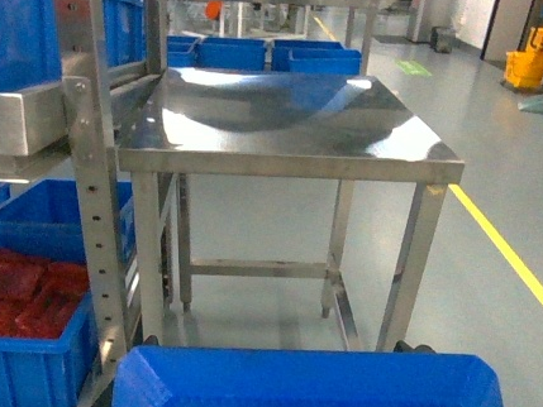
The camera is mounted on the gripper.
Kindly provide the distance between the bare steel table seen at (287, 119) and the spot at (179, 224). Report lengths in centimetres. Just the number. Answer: 65.2
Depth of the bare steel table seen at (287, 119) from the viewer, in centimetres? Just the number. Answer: 101.4
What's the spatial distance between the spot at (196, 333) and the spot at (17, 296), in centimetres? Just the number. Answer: 68.2
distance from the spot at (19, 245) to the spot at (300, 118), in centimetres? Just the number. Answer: 73.9
